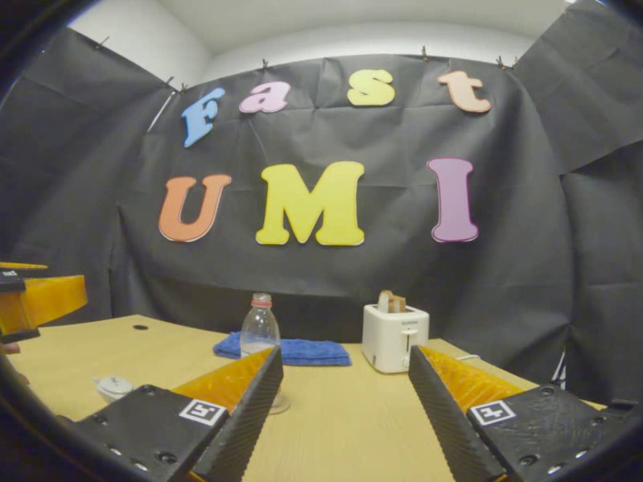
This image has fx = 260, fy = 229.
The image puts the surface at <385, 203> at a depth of 783 mm.
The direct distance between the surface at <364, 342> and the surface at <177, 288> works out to 729 mm.
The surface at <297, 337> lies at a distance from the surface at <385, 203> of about 565 mm.
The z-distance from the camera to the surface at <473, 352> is 634 mm.
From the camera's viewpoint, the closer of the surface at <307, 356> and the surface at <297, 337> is the surface at <307, 356>.
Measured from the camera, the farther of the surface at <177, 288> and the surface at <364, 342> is the surface at <177, 288>.
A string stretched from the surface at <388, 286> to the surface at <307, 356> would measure 330 mm.
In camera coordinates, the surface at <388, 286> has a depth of 742 mm.
